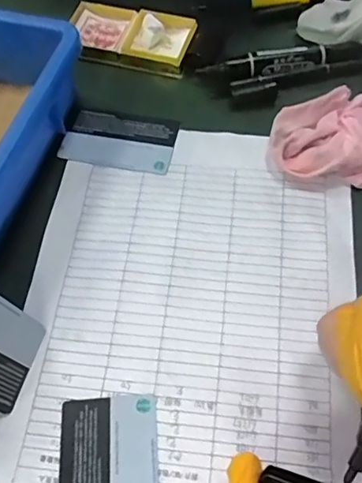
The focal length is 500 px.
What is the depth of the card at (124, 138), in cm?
38.6
